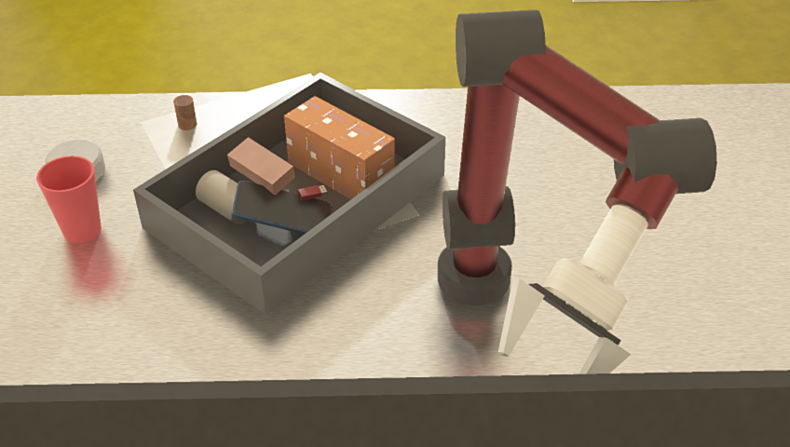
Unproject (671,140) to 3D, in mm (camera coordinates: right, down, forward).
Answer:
(277, -84, 1009)

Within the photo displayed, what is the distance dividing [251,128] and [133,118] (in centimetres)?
24.8

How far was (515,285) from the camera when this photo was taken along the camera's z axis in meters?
0.99

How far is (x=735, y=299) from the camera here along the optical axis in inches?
53.53

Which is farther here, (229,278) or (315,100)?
(315,100)

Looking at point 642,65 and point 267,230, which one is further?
point 642,65

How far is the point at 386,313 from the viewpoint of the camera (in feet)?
4.41

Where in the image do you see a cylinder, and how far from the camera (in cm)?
[185, 112], 161.6 cm

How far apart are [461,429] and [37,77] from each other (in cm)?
230.2

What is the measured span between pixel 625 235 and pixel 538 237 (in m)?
0.45

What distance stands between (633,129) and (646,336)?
39.2cm

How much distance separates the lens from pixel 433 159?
4.937 ft

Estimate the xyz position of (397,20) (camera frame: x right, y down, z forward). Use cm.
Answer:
(0.7, -62.6, 311.0)

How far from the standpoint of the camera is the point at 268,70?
291.6 centimetres

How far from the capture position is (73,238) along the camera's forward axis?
1439mm

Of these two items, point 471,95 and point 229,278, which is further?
point 229,278

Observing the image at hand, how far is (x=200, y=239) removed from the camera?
4.447 ft

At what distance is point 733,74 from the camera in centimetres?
289.0

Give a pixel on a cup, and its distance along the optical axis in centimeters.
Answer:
(72,203), 138.5 centimeters
